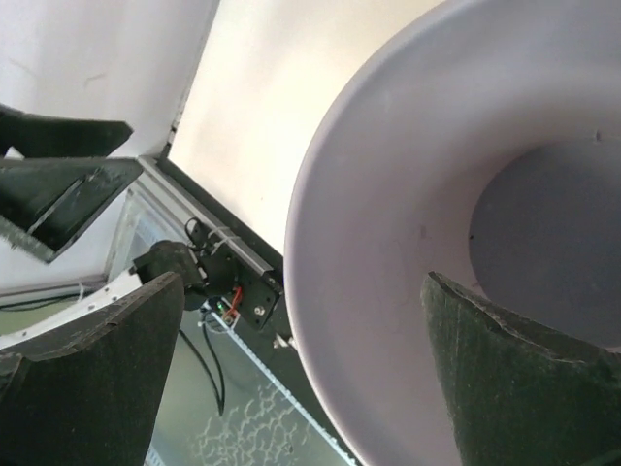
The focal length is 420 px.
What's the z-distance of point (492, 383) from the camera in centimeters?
9.6 centimeters.

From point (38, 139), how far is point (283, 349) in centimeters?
39.4 centimeters.

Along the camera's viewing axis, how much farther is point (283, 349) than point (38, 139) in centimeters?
25.5 centimeters.

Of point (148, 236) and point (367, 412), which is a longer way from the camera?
Point (148, 236).

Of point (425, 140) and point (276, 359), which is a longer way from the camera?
Point (276, 359).

